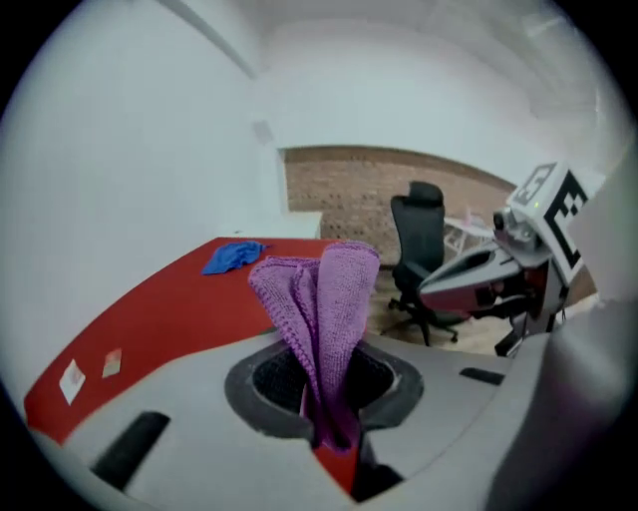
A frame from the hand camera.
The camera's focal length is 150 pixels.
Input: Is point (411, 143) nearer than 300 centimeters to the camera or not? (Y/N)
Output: Y
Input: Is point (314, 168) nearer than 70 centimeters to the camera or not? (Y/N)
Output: N
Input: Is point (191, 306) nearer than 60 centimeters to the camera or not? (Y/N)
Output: Y
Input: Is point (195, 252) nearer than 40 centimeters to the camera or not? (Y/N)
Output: N
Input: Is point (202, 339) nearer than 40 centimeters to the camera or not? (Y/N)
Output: Y
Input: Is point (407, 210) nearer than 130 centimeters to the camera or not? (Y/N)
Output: Y
